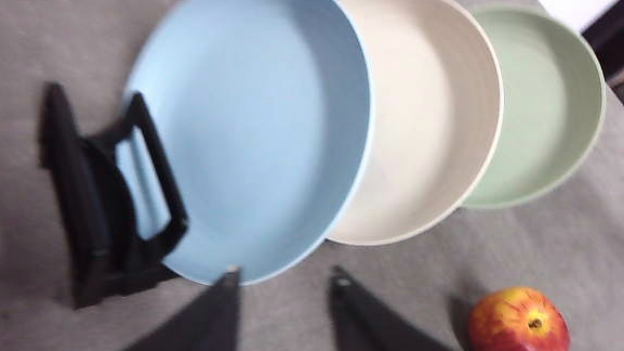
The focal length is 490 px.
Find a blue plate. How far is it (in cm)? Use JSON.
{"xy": [252, 77], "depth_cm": 34.0}
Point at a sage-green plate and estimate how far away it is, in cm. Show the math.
Pixel: (551, 68)
Endpoints: (532, 198), (541, 12)
Apparent size = sqrt((541 - 532)**2 + (198 - 12)**2) = 186 px
True size ~ 17.8 cm
Depth = focal length * true size / apparent size = 490 * 17.8 / 186 = 46.9 cm
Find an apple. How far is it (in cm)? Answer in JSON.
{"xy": [517, 328], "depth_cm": 38.9}
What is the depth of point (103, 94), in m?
0.415
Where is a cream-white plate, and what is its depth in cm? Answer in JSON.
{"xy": [430, 53], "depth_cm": 37.8}
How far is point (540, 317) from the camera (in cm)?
39.6
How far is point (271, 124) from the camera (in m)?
0.329
